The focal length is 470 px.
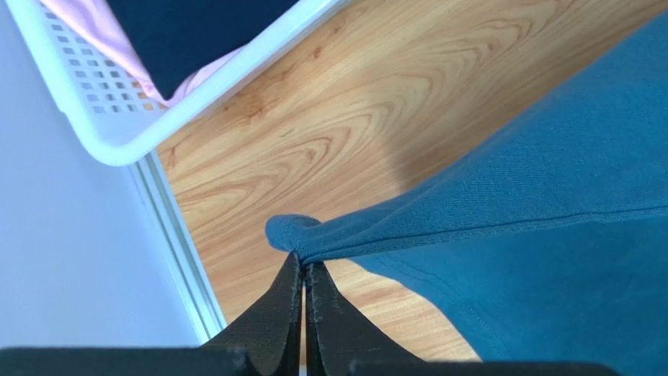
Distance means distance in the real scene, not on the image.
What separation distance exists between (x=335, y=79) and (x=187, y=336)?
0.299 metres

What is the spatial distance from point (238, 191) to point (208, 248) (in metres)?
0.061

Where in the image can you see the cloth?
[598,201]

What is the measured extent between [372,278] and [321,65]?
0.552 ft

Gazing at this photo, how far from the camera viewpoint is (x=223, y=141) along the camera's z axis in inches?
15.65

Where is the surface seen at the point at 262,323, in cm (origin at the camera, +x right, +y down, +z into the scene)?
(-1.4, 2.6, 8.8)

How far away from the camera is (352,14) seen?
1.152 feet

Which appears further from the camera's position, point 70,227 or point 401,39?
point 70,227

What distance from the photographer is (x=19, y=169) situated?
1.248 feet

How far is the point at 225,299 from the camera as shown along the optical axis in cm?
40.8

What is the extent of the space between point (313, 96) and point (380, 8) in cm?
8.0

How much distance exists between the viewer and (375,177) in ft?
1.161

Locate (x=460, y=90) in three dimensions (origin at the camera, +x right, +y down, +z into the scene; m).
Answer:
(0.086, -0.066, 0.329)

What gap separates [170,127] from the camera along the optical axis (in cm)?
28.8

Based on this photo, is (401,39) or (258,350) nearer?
(258,350)

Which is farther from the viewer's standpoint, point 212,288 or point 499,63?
point 212,288

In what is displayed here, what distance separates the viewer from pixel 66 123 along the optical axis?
44.5cm

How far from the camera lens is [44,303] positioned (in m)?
0.351
